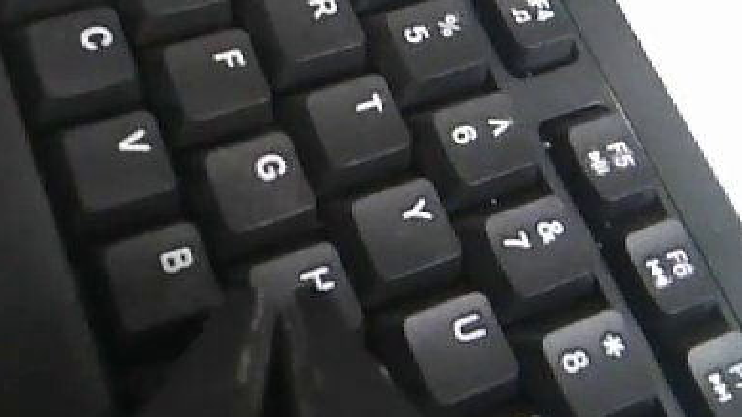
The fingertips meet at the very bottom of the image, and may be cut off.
the keyboard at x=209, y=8 lateral position vs fingertips:
1.0 cm left
fingertip approach distance the keyboard:
5.1 cm
the keyboard vertical misalignment, end effector frame:
4.0 cm up
